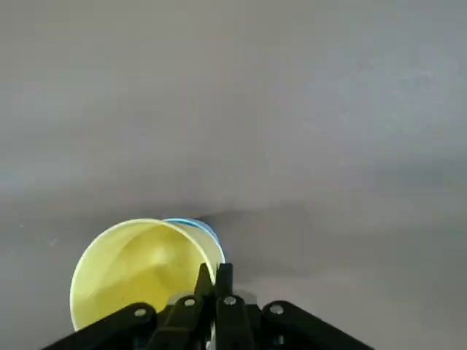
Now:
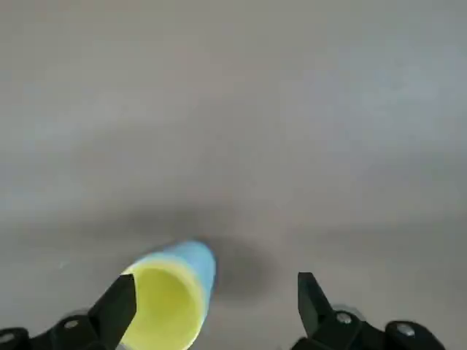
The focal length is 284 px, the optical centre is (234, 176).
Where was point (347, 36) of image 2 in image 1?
out of view
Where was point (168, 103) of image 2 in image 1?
[175, 66]
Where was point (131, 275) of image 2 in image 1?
on the gripper
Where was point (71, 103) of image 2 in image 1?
[70, 65]
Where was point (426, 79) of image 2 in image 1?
[452, 44]
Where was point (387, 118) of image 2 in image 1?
[409, 85]
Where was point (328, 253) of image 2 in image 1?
[342, 227]
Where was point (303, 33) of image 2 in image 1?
out of view
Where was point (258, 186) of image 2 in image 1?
[270, 155]
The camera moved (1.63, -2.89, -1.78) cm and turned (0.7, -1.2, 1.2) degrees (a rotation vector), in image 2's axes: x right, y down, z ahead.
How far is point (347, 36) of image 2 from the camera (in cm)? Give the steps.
Same point in image 1: out of view, so can't triangulate
Depth ≈ 28.6 cm
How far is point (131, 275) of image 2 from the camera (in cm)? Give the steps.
Same point in image 1: it moves with the camera, so can't triangulate
Depth ≈ 13.8 cm
